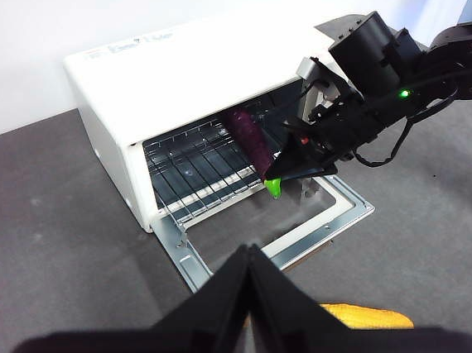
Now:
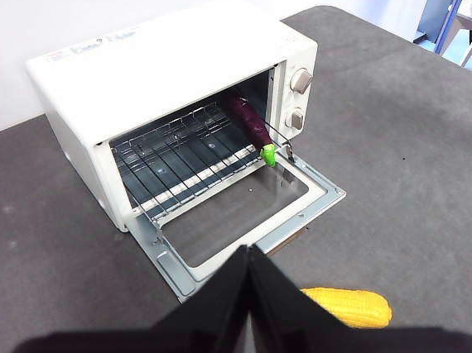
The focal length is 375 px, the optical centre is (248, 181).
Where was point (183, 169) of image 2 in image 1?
[210, 173]
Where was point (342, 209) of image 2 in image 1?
[369, 224]
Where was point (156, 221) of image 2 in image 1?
[181, 224]
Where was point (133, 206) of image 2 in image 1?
[159, 207]
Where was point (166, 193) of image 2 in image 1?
[192, 196]
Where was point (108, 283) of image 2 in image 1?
[130, 282]
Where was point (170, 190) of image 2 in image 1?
[197, 193]
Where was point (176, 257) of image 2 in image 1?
[199, 261]
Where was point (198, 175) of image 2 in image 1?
[225, 180]
